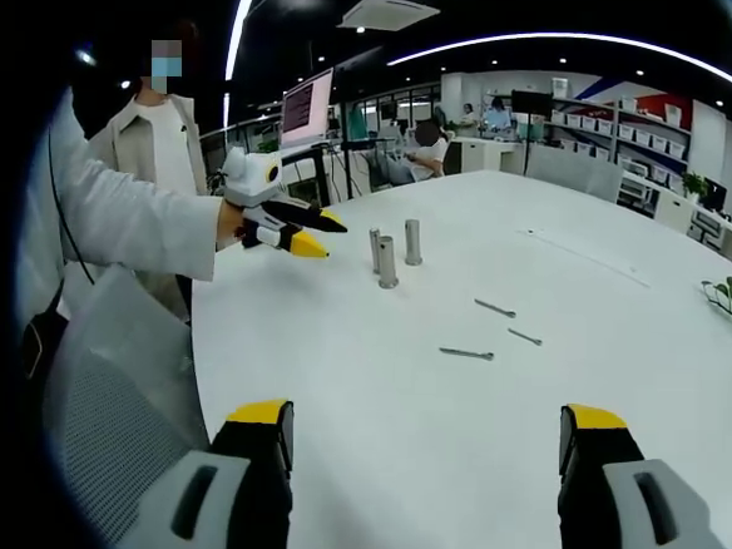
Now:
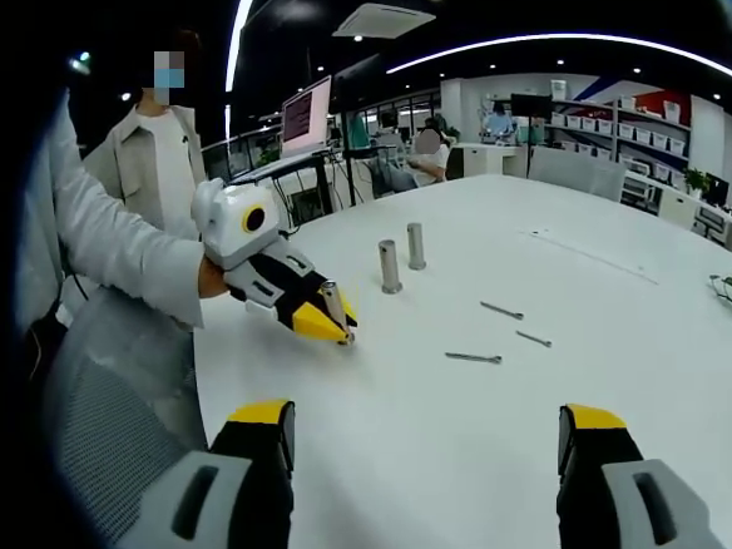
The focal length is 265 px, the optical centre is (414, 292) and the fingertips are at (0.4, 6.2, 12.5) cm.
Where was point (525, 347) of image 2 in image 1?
[516, 345]
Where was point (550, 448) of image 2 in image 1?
[549, 448]
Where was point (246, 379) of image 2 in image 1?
[245, 371]
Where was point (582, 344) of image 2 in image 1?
[572, 343]
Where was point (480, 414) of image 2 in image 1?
[472, 408]
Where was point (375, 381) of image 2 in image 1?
[369, 375]
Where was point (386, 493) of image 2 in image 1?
[380, 486]
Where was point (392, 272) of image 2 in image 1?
[389, 267]
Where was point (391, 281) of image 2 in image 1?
[388, 276]
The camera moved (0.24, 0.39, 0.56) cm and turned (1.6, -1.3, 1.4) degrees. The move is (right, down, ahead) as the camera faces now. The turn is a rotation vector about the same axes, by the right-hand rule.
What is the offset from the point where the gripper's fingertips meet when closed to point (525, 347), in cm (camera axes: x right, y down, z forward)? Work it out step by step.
Match in image 1: (516, 345)
Lens distortion: small
Without the rotation = (516, 345) rotated by (-1.6, 1.3, -1.4) degrees = (525, 351)
Shift in y = 351 - 347 = 4 px, too small to triangulate
Estimated depth ≈ 23.7 cm
Right of the camera ≈ 10.7 cm
Down from the camera ≈ 5.3 cm
Offset = (right, down, depth) - fingertips = (10.7, 5.3, 23.7) - (0.4, 6.2, 12.5) = (10.3, -0.9, 11.2) cm
Between the fingers? no
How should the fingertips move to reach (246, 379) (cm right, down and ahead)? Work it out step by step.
Match in image 1: (245, 371)
Lens distortion: too large to triangulate
Estimated depth ≈ 22.1 cm
Right of the camera ≈ -17.3 cm
Down from the camera ≈ 8.9 cm
Offset = (right, down, depth) - fingertips = (-17.3, 8.9, 22.1) - (0.4, 6.2, 12.5) = (-17.7, 2.7, 9.6) cm
Between the fingers? no
